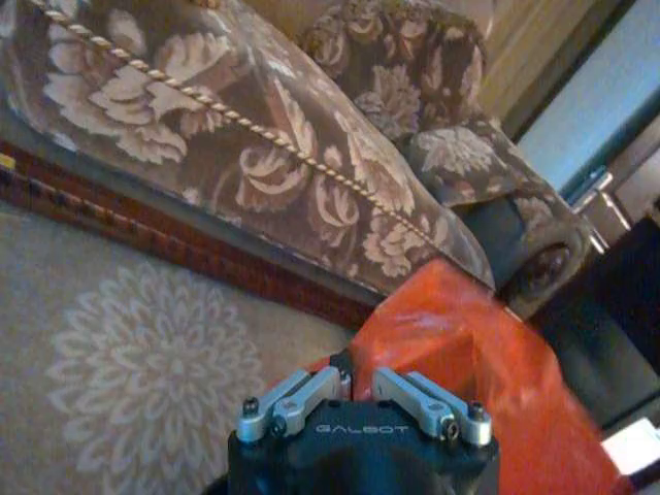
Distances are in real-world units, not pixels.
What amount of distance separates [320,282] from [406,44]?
2.631 ft

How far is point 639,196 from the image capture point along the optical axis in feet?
6.770

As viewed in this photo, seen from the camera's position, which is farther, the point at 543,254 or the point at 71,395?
the point at 543,254

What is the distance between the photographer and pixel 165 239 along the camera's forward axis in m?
0.740

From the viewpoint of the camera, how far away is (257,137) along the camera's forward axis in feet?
2.008

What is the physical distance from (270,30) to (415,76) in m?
0.622

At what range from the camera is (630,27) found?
205.4cm

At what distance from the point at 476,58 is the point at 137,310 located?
149.8 cm

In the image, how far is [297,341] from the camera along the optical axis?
102.9cm

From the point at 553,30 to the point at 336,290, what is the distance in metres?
2.582

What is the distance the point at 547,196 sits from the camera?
4.097ft

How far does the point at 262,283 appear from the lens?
2.926 feet

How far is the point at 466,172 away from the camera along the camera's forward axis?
122.8 cm

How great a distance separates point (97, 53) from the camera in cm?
47.3

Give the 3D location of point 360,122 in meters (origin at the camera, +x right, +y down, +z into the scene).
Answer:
(0.078, -0.290, 1.005)

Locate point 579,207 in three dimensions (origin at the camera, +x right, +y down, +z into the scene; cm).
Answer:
(147.8, -19.7, 201.2)

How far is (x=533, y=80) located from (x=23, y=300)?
10.676ft

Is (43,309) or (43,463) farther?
(43,309)

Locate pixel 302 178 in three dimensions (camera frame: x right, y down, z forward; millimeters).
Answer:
(-64, -110, 679)

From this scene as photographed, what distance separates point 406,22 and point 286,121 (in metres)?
0.874

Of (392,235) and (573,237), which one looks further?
(573,237)

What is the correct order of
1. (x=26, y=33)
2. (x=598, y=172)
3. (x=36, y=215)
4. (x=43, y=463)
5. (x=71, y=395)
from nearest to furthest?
(x=26, y=33) → (x=43, y=463) → (x=71, y=395) → (x=36, y=215) → (x=598, y=172)

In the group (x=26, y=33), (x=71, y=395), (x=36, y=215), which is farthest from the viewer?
(x=36, y=215)
